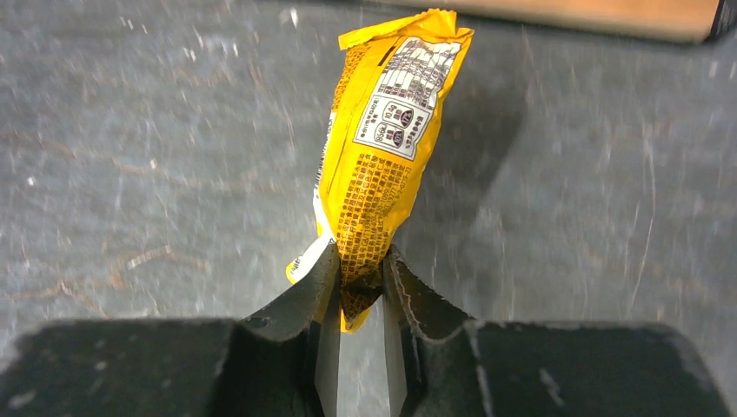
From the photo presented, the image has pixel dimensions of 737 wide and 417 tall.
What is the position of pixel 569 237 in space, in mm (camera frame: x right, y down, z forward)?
(95, 13, 175)

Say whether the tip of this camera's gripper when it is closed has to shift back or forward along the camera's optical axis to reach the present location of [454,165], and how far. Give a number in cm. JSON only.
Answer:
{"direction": "forward", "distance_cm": 4.2}

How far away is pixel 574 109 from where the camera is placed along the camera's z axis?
18.0 centimetres

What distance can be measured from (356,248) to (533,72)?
0.134 metres

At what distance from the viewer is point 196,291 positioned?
222 mm

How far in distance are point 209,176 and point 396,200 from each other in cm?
14.7

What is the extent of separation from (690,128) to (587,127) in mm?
42

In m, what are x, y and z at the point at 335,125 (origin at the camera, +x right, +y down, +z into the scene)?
(-0.011, -0.030, 0.134)

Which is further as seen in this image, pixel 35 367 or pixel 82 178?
pixel 82 178

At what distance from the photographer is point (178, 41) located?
0.245m

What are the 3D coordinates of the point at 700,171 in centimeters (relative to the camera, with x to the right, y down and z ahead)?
(14.7, -1.7, 16.4)

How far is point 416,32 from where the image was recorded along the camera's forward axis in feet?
0.416

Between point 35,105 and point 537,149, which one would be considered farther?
point 35,105

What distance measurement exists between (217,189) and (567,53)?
20.4cm

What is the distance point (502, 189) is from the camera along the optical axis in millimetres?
185

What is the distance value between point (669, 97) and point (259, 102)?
21.0 cm

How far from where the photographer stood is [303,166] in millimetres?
213

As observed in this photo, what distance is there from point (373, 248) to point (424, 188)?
0.252 ft

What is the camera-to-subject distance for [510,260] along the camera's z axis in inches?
7.10

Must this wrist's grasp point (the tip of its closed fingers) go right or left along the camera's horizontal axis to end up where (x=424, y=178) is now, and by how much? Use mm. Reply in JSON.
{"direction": "right", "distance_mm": 32}

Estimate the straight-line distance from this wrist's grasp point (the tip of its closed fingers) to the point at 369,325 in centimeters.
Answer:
6.2

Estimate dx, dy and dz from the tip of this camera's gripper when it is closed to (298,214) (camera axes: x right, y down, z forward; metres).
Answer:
(-0.037, -0.014, 0.061)

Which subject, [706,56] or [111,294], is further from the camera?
[111,294]

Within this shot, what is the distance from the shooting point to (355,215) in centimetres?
12.5

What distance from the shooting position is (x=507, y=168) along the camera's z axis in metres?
0.185

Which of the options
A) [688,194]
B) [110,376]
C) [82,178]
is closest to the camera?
[110,376]

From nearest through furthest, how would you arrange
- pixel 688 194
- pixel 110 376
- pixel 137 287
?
pixel 110 376 < pixel 688 194 < pixel 137 287
